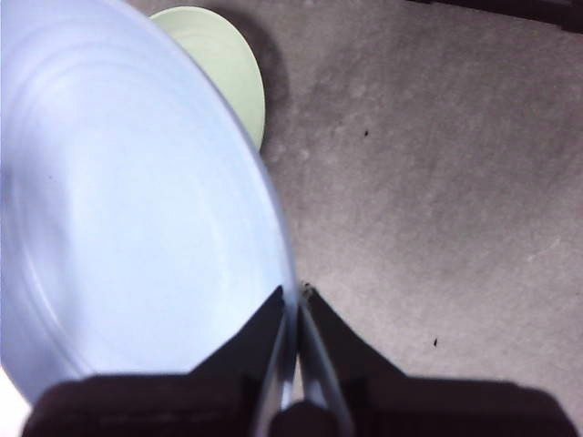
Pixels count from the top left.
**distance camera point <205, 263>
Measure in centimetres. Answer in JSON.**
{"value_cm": 15.2}

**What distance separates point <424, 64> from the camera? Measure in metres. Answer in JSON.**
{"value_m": 0.304}

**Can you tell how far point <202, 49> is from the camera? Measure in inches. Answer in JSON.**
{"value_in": 15.1}

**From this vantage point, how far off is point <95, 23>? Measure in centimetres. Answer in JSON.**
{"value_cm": 13.6}

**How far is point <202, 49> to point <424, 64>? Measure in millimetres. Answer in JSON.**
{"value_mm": 203}

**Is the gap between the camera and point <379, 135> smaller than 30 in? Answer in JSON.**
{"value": true}

